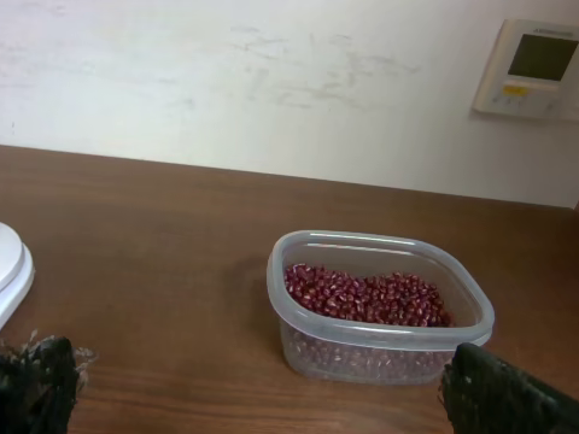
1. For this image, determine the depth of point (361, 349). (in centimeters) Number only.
26.7
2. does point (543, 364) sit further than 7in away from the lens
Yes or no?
Yes
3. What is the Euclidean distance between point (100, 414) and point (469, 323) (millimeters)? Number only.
262
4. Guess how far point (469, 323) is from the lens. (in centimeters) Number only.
29.2
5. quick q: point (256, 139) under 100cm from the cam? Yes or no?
Yes
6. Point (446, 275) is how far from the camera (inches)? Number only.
13.2
